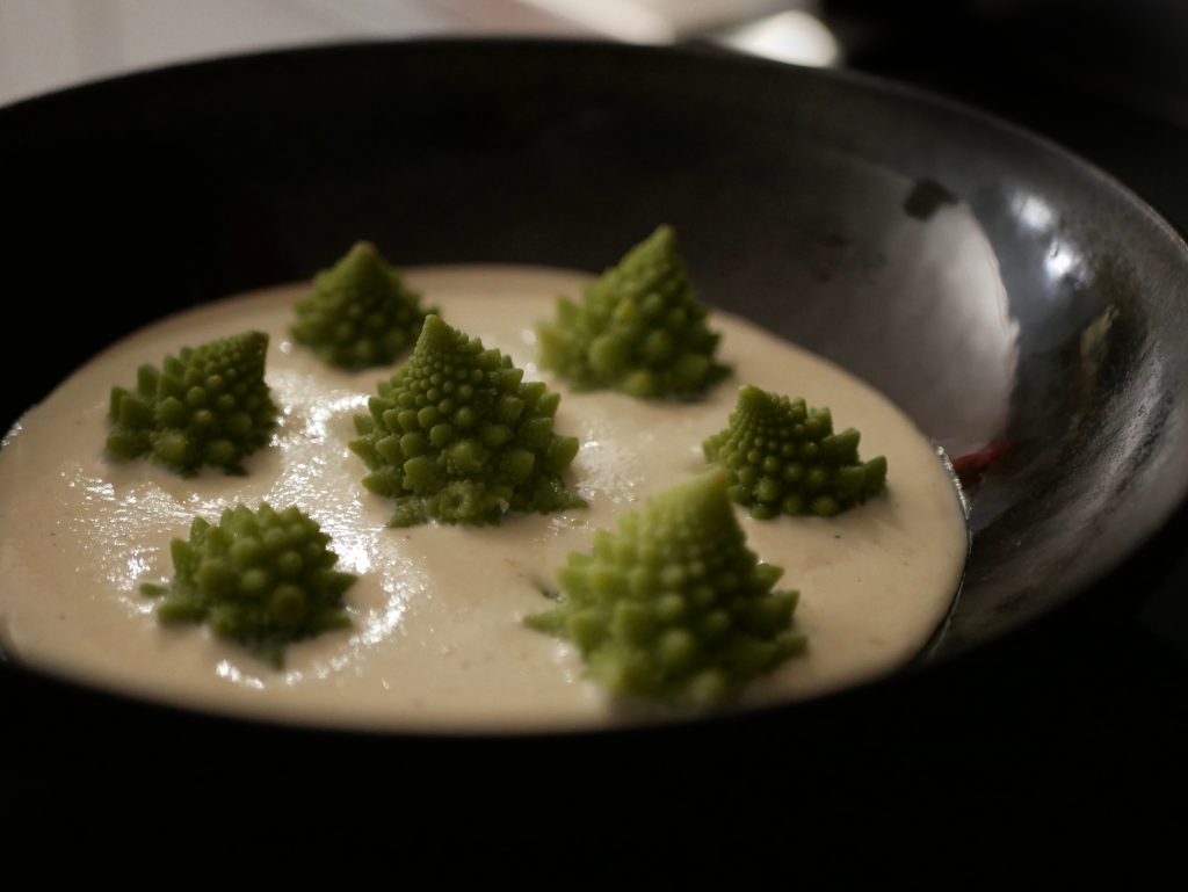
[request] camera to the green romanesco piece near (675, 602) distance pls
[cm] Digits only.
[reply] 29.2
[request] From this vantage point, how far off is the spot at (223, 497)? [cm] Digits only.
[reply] 35.1
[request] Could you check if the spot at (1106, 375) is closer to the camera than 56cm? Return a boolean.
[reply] true
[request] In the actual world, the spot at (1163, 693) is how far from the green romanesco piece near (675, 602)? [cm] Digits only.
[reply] 8.5
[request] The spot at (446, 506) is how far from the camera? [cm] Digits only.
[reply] 34.1
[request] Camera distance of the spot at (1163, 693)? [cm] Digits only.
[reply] 32.2
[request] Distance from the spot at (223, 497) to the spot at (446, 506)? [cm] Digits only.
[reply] 4.0
